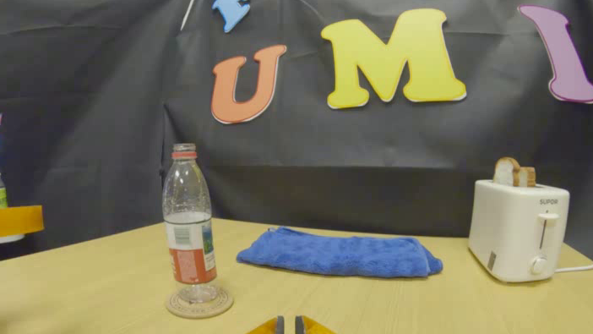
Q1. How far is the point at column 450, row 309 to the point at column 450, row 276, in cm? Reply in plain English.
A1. The estimated distance from the point at column 450, row 276 to the point at column 450, row 309 is 11.3 centimetres.

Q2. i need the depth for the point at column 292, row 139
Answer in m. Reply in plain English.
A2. The point at column 292, row 139 is at a depth of 0.871 metres.

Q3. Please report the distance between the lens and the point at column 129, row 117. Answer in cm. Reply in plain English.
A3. The distance from the camera to the point at column 129, row 117 is 117.1 centimetres.

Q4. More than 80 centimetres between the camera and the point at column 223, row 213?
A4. Yes.

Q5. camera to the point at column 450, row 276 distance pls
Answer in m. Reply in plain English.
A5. Seen from the camera, the point at column 450, row 276 lies at a depth of 0.360 metres.

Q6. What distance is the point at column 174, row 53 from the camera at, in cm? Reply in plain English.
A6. From the viewpoint of this photo, the point at column 174, row 53 is 135.0 centimetres away.

